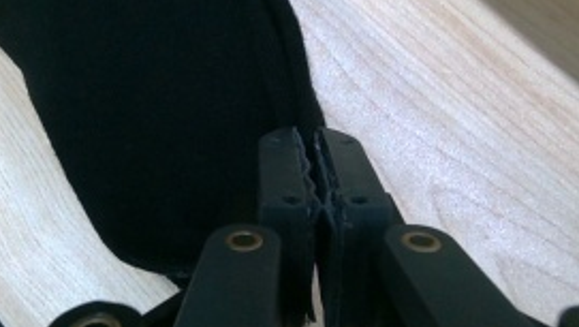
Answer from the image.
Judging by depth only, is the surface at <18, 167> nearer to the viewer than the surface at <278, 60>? No
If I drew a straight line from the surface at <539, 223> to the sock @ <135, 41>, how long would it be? 0.137 metres
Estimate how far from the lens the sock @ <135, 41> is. 0.146 metres
